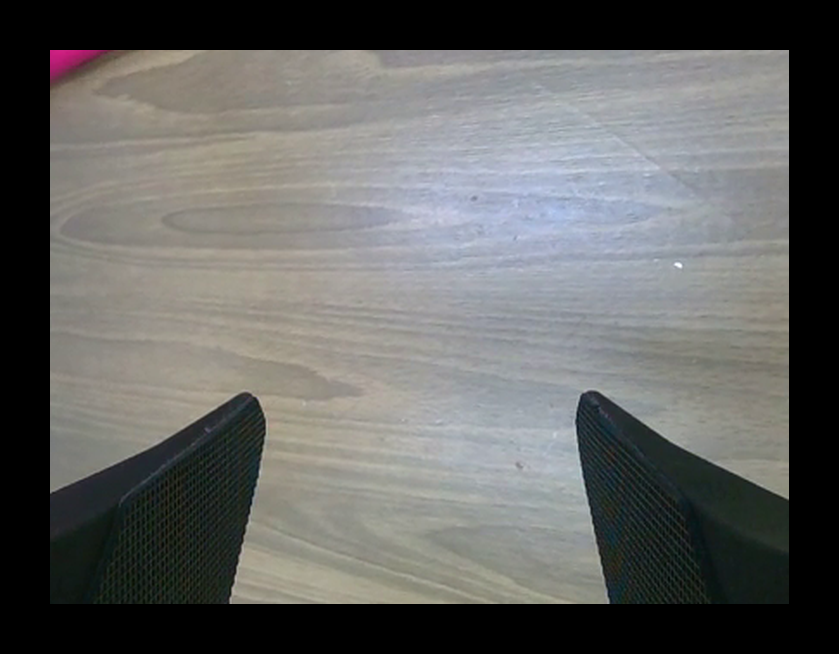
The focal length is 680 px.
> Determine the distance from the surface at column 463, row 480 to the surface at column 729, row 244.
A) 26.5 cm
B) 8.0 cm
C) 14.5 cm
C
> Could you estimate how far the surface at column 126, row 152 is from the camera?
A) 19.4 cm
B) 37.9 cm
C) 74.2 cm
B
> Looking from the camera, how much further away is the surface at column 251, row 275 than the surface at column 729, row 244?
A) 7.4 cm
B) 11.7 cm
B
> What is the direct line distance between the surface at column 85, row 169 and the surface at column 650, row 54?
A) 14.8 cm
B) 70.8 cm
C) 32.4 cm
C
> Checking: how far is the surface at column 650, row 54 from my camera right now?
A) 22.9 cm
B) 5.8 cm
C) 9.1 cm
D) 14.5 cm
A
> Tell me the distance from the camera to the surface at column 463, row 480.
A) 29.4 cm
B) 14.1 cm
A
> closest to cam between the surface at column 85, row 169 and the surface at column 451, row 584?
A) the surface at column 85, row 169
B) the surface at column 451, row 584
B
